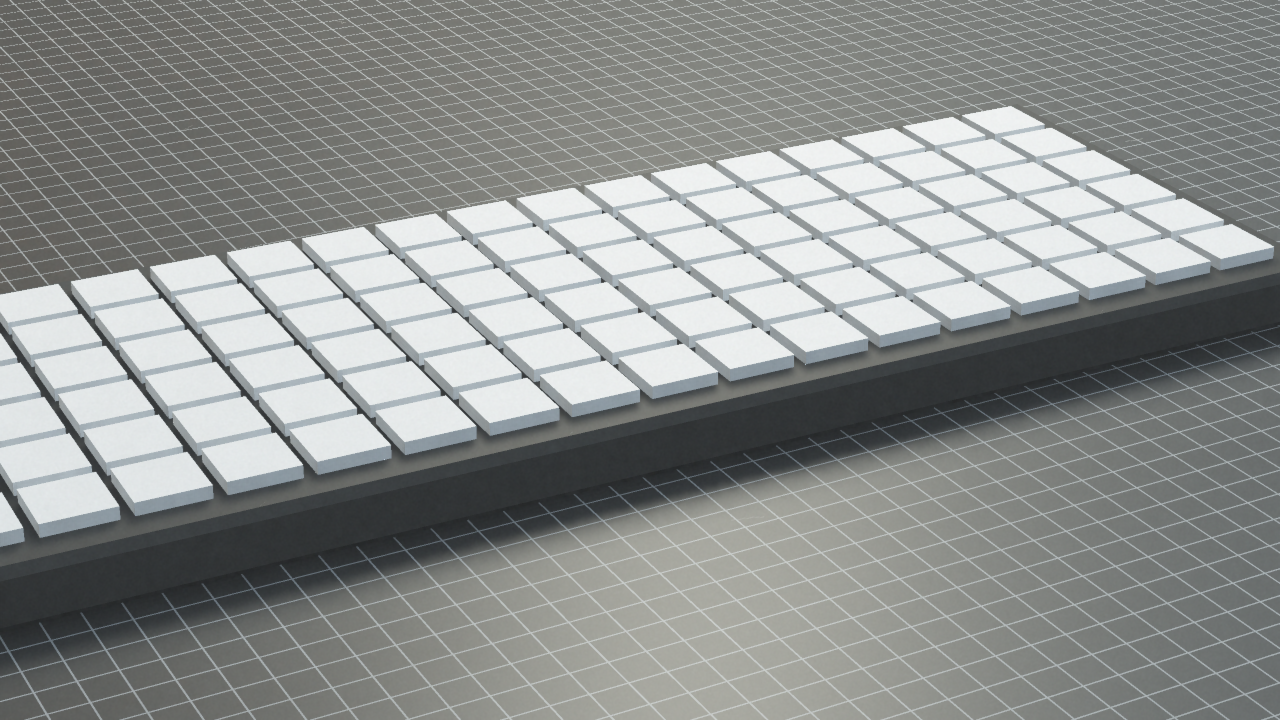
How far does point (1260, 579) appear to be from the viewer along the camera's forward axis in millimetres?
517

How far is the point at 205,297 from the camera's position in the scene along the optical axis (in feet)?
1.965

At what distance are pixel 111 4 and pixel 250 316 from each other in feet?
0.963

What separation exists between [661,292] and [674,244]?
29mm

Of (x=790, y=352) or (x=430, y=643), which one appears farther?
(x=790, y=352)

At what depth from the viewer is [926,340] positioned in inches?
23.03

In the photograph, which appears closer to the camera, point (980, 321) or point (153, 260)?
point (980, 321)

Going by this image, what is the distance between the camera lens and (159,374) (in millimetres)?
562

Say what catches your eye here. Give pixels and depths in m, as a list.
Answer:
- keyboard (576, 344): 0.576 m

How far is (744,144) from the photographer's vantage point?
736 millimetres

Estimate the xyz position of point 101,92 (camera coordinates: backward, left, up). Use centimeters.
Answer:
(-77.5, 16.0, 8.0)

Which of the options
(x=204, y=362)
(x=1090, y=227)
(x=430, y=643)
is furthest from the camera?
(x=1090, y=227)

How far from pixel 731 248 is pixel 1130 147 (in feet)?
0.534

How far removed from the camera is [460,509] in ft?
1.754

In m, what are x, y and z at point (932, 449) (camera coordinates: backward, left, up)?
(-0.567, -0.064, -0.019)

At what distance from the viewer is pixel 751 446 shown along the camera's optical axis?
1.848 feet

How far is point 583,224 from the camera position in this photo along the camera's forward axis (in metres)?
0.638

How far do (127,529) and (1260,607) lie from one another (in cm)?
22.1
